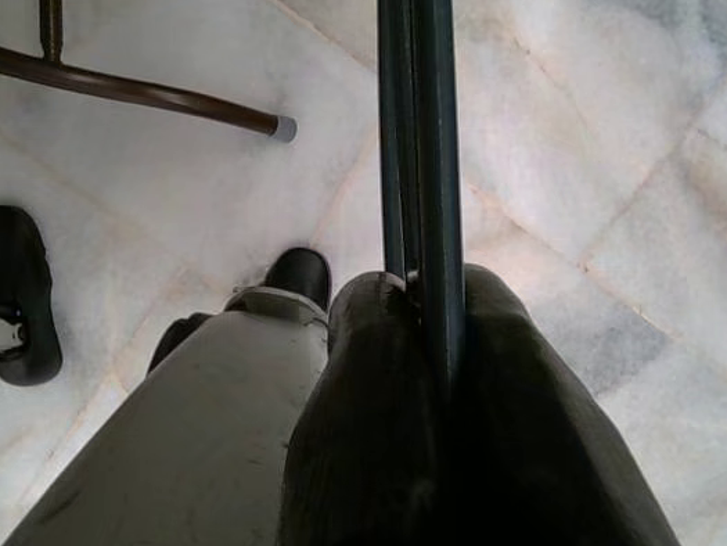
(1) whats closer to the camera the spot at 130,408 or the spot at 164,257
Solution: the spot at 130,408
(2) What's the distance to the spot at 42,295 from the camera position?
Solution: 58.1 cm
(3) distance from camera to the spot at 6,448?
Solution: 60.3 cm
